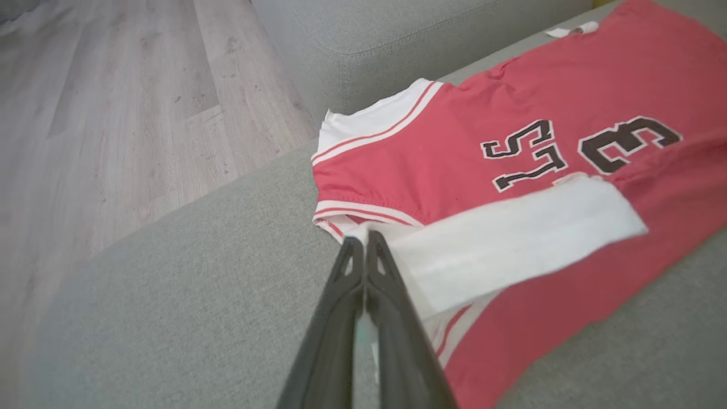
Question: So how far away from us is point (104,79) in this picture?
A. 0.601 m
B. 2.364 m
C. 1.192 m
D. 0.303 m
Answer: C

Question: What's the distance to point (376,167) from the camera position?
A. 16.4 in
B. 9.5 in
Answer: B

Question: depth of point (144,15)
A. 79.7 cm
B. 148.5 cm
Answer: B

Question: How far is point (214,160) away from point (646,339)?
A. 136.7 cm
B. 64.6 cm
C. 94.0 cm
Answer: C

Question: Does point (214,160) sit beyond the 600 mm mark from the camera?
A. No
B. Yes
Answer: B

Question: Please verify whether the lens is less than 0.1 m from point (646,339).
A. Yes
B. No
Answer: B

